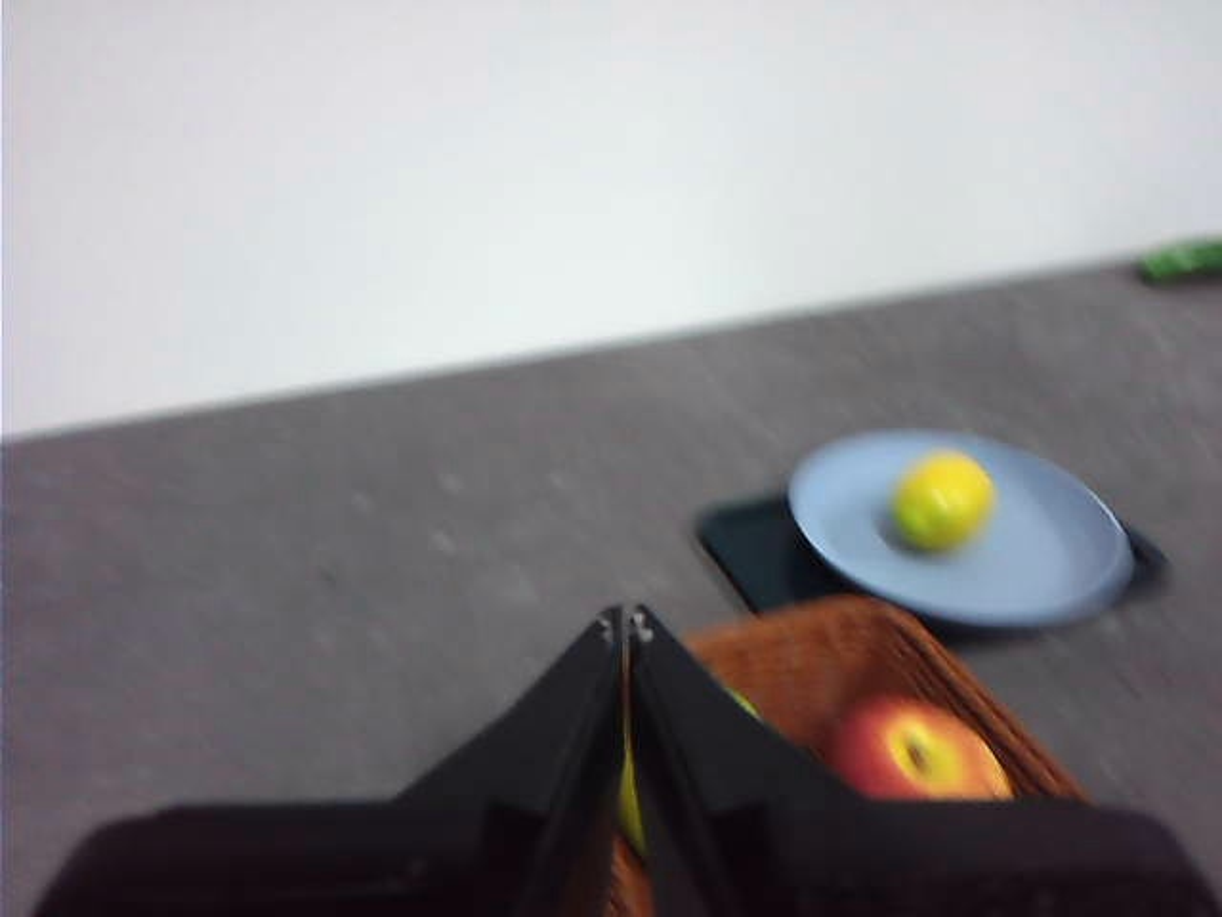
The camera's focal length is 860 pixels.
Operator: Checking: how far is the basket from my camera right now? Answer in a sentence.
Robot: The picture puts the basket at a depth of 433 millimeters.
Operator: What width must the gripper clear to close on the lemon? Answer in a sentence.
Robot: From the image, the width of the lemon is estimated at 65 millimeters.
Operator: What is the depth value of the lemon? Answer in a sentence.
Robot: The estimated depth of the lemon from the camera is 542 millimeters.
